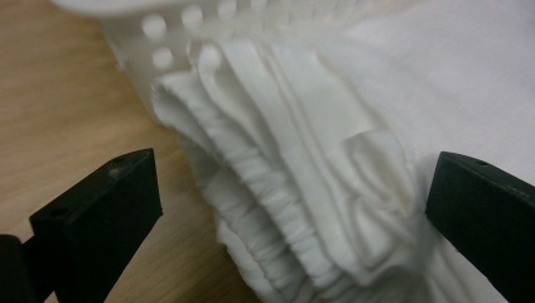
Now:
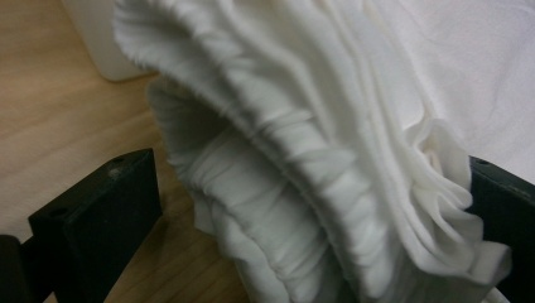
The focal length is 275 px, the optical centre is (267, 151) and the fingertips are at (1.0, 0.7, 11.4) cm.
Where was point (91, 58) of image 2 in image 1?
[145, 109]
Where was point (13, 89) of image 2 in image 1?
[99, 135]
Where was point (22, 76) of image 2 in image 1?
[104, 126]
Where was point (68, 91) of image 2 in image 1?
[133, 135]
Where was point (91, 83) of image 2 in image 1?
[146, 128]
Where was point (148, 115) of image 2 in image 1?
[182, 151]
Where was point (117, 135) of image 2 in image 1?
[163, 165]
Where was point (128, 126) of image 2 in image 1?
[171, 159]
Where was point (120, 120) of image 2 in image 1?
[166, 154]
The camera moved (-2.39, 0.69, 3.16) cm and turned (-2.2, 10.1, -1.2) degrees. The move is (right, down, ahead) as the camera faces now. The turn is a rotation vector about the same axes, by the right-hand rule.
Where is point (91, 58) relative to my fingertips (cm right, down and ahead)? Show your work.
Same point in image 1: (145, 109)
Lens distortion: small
Corrected for the turn = (145, 109) rotated by (2.2, -10.1, 1.2) degrees = (81, 90)
Shift in y = 90 - 58 = 32 px
Pixels from centre = 90 - 151 = -61 px
Depth = (focal length * move down - pixels from centre * move ahead) / shift = (275 * 0.69 - (-61) * 3.16) / 32 = (189.75 - (-192.76)) / 32 = 382.51 / 32 = 12.0 cm
Right of the camera = (x - centre x) * depth / focal length = (91 - 267) * 12.0 / 275 = -7.7 cm
Down from the camera = (y - centre y) * depth / focal length = (58 - 151) * 12.0 / 275 = -4.1 cm
Offset = (right, down, depth) - fingertips = (-7.7, -4.1, 12.0) - (1.0, 0.7, 11.4) = (-8.7, -4.8, 0.6) cm
Between the fingers? no
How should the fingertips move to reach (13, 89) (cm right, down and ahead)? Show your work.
Same point in image 1: (99, 135)
Lens distortion: small
Corrected for the turn = (99, 135) rotated by (2.2, -10.1, 1.2) degrees = (23, 117)
Shift in y = 117 - 89 = 28 px
Pixels from centre = 117 - 151 = -34 px
Depth = (focal length * move down - pixels from centre * move ahead) / shift = (275 * 0.69 - (-34) * 3.16) / 28 = (189.75 - (-107.44)) / 28 = 297.19 / 28 = 10.6 cm
Right of the camera = (x - centre x) * depth / focal length = (13 - 267) * 10.6 / 275 = -9.8 cm
Down from the camera = (y - centre y) * depth / focal length = (89 - 151) * 10.6 / 275 = -2.4 cm
Offset = (right, down, depth) - fingertips = (-9.8, -2.4, 10.6) - (1.0, 0.7, 11.4) = (-10.8, -3.1, -0.8) cm
Between the fingers? no
